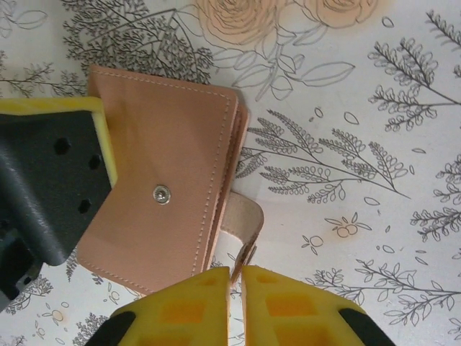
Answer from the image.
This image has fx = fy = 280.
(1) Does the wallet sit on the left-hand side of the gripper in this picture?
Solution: yes
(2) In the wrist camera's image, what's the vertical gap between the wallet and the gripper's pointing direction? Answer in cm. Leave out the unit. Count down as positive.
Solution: -3.6
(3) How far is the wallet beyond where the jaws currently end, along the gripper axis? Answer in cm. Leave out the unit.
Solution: 4.9
